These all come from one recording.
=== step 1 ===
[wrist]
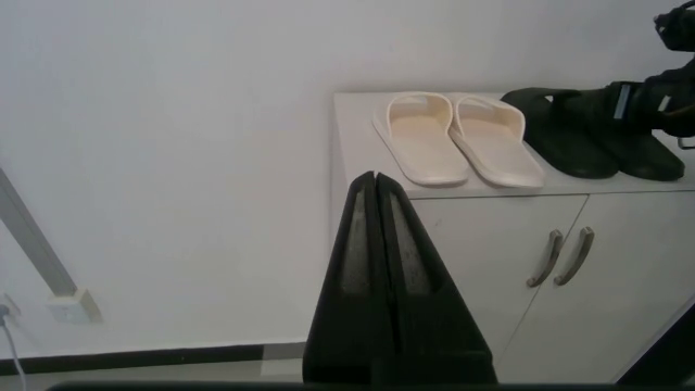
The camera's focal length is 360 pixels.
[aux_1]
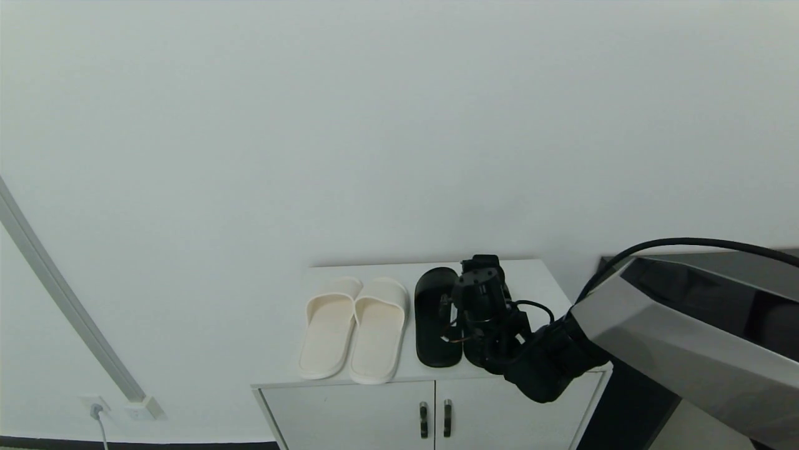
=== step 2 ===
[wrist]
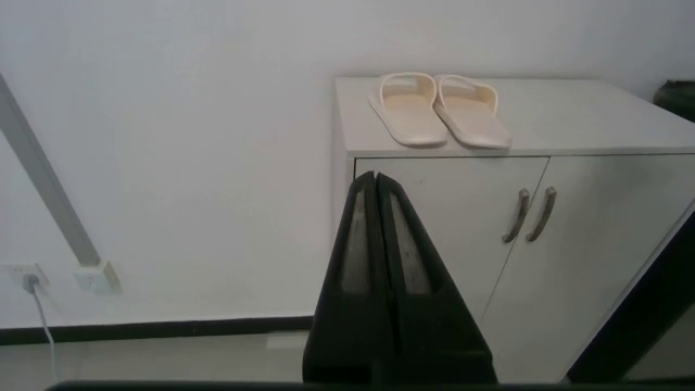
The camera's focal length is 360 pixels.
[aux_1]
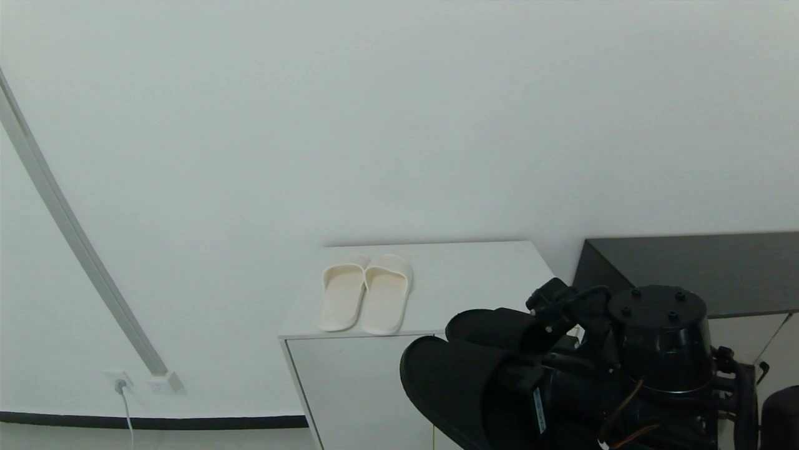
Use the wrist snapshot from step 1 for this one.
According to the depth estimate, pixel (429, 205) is 29.5cm from the camera.
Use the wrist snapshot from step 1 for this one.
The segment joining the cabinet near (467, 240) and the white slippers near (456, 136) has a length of 9.9cm.
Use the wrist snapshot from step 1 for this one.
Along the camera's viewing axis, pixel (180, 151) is 49.8cm out.
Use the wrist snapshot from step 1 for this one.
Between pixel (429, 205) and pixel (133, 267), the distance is 54.7cm.
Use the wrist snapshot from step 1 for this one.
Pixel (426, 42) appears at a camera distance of 45.7cm.
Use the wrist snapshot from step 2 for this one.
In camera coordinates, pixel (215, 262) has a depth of 71.2cm.
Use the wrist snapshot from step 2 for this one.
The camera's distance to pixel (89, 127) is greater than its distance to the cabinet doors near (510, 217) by 12.1cm.
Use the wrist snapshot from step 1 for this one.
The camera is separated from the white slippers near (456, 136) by 33.7cm.
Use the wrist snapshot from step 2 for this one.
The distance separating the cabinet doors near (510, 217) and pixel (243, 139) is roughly 41.2cm.
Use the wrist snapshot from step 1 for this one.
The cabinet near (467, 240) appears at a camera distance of 32.7cm.
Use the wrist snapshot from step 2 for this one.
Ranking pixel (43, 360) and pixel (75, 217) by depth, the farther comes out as pixel (43, 360).
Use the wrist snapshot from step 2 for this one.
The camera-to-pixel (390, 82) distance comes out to 41.1cm.
